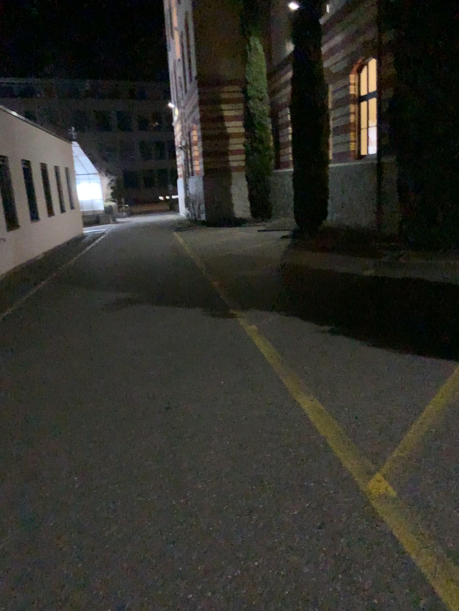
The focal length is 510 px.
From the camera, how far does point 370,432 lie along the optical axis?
3.05 metres

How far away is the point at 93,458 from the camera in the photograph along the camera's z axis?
3039 millimetres

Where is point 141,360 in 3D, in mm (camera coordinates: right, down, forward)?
(-811, 572, 4719)

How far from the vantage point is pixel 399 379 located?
12.4 feet

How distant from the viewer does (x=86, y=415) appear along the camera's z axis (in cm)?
365

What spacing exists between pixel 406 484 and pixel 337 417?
2.64 ft

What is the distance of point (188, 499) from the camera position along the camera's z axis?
256 cm

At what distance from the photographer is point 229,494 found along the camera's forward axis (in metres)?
2.57

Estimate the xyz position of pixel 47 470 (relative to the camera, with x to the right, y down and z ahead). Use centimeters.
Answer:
(-105, 100, 296)

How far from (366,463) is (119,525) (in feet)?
4.32

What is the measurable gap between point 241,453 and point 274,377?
46.6 inches

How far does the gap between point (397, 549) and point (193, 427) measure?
5.12 feet

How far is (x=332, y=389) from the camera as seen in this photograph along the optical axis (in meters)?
3.73

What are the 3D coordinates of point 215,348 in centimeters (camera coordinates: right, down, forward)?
(-13, 48, 488)

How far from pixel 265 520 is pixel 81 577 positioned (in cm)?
82

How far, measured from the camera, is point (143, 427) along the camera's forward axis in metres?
3.39

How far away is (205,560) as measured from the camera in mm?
2125
